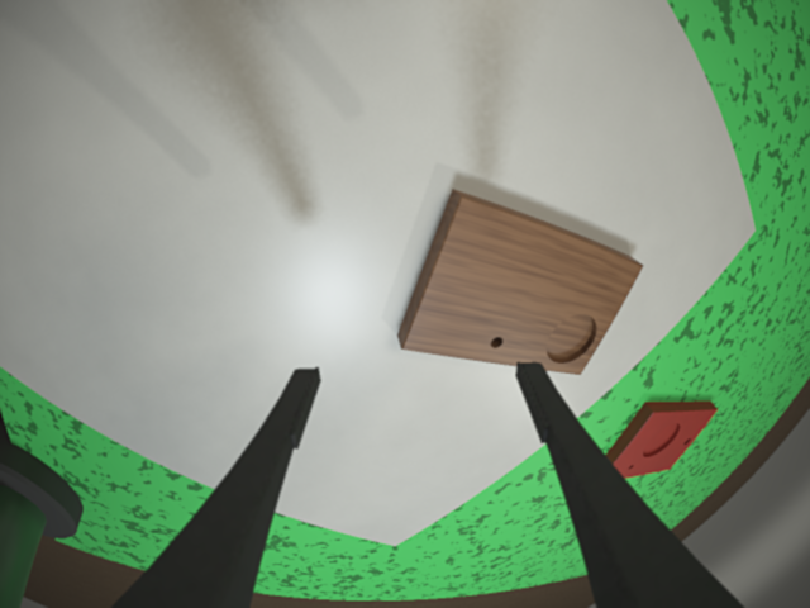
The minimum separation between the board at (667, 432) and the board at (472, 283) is 88 mm.
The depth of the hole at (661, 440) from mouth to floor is 4 mm.
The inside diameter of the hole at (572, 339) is 26 mm.
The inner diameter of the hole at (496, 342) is 5 mm.
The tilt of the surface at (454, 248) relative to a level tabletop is 0 deg.
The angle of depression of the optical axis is 58 deg.
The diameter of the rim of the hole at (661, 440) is 35 mm.
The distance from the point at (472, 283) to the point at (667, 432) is 222 mm.
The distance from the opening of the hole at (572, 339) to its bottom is 4 mm.
